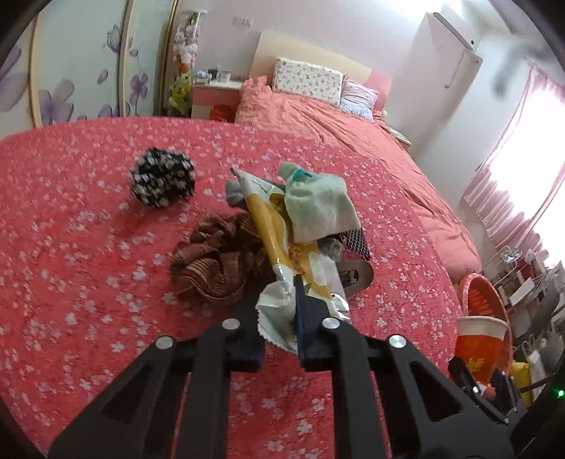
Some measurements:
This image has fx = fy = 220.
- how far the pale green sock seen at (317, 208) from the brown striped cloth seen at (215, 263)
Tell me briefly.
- Looks like 8.5 cm.
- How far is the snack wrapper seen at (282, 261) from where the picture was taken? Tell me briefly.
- Roughly 11.4 cm from the viewpoint.
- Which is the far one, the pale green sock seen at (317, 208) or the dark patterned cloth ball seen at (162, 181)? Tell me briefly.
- The dark patterned cloth ball, by depth.
